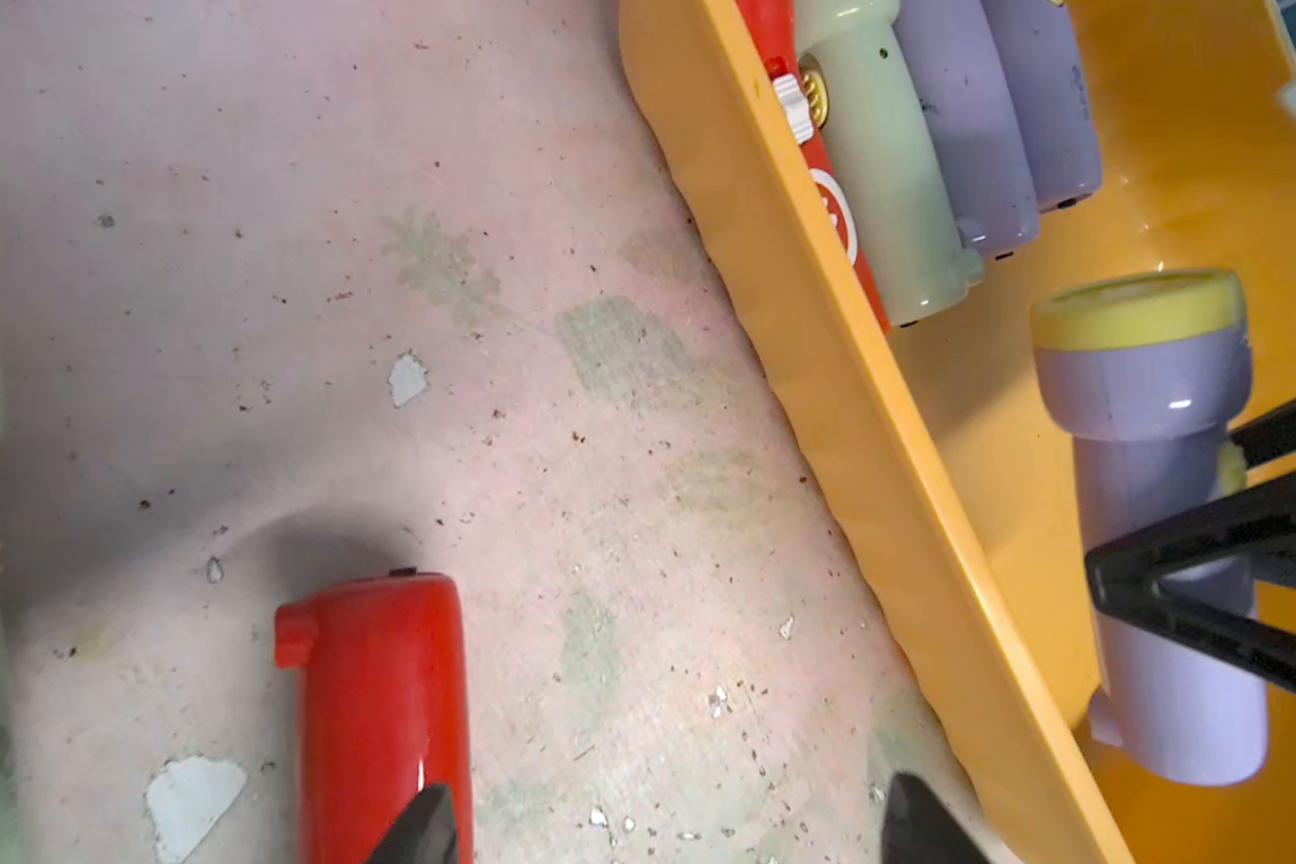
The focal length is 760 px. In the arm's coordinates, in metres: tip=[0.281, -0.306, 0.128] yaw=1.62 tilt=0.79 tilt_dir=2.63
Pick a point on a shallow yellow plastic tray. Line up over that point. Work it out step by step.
Shallow yellow plastic tray: pixel (1179, 79)
Spot straight below the gripper: (457, 638)
Offset right in the picture ≈ 0.276 m
Offset up in the picture ≈ 0.193 m
Picture right, in the arm's axes = (cos(yaw), sin(yaw)) = (cos(1.62), sin(1.62)) = (-0.049, 0.999)
Picture up, in the arm's axes = (-sin(yaw), cos(yaw)) = (-0.999, -0.049)
Move = offset right × picture right + offset up × picture up = 0.276 × (-0.049, 0.999) + 0.193 × (-0.999, -0.049) = (-0.206, 0.266) m
Goal = tip + move = (0.281, -0.306) + (-0.206, 0.266) = (0.075, -0.040) m
Length of the move = √((-0.206)² + 0.266²) = 0.336 m
Already lined up (within 0.02 m)? 0.336 ≥ 0.02, so no
